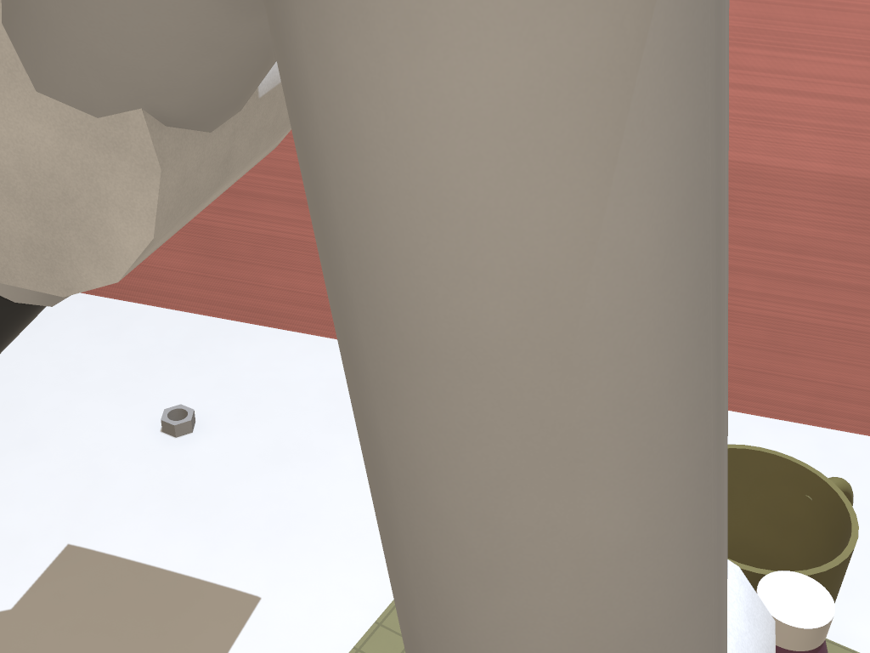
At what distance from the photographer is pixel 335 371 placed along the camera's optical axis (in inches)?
28.12

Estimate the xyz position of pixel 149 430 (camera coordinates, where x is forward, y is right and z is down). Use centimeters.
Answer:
(65.3, -18.3, 6.7)

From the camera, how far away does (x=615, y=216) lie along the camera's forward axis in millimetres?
161

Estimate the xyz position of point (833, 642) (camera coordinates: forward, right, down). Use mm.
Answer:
(525, 206, 163)

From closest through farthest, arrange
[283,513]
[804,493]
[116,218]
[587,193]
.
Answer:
[587,193], [116,218], [804,493], [283,513]

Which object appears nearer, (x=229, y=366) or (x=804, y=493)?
(x=804, y=493)

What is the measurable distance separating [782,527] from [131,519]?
0.359 metres

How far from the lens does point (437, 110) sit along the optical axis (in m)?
0.152

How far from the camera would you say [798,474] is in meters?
0.498

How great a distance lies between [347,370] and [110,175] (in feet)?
0.409

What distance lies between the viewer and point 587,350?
0.563ft

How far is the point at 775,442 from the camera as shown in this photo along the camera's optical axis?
2.180 ft

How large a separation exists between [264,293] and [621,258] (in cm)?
78.0

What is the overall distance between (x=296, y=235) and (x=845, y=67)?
453 mm

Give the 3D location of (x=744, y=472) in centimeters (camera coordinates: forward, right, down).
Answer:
(51.2, 15.6, 7.4)

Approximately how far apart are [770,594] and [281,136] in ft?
0.861

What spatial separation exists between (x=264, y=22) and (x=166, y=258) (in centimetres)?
72.0

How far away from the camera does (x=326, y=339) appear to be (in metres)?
0.748

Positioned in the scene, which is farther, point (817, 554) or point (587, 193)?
point (817, 554)

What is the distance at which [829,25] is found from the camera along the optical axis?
679 mm

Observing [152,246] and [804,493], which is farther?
[804,493]

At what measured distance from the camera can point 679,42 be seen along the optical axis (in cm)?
15.5

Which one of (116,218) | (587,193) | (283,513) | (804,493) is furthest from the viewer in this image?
(283,513)
